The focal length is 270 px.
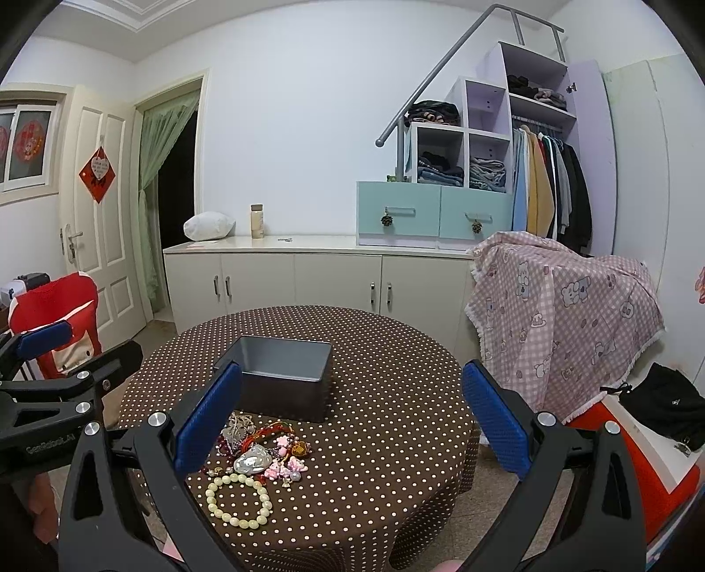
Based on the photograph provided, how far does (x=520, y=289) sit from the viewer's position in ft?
2.649

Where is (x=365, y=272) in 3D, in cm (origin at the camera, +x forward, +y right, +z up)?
(114.1, 5.6, 6.0)

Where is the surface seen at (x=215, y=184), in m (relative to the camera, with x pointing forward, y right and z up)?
(1.535, -0.896, 0.669)

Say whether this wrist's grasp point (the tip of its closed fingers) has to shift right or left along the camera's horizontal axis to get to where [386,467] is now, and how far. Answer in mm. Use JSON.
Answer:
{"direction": "right", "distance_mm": 35}

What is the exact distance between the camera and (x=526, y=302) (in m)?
0.758

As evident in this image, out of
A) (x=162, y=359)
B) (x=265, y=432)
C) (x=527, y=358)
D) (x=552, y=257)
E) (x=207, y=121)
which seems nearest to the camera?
(x=265, y=432)

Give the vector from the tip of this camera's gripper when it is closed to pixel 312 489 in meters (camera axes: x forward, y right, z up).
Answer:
(0.083, -0.041, -0.164)

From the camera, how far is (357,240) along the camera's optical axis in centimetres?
120.6

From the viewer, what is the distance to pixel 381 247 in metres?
1.155

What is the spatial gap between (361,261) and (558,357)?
85.0cm

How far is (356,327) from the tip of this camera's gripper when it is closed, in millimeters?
446

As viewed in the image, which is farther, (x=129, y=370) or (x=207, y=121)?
(x=207, y=121)

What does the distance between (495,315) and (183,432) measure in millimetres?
1139

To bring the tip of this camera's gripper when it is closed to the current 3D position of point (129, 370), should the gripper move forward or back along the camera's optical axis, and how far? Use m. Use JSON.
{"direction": "back", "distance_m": 0.027}

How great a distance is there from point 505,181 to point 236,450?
141.1 centimetres

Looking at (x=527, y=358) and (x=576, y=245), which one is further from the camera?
(x=576, y=245)

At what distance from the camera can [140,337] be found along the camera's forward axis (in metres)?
1.714

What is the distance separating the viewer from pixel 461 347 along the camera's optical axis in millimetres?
1198

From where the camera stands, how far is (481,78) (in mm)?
1137

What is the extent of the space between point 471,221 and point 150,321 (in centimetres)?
262.4

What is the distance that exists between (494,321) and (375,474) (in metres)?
0.954

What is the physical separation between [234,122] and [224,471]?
6.040ft

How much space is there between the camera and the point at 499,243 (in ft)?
3.360

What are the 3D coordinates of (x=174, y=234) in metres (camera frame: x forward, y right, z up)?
(2.100, -1.645, 0.479)

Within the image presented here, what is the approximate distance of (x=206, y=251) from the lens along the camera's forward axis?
1.174 meters

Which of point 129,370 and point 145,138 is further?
point 145,138

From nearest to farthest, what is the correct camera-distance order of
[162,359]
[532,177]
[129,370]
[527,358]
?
1. [129,370]
2. [162,359]
3. [527,358]
4. [532,177]
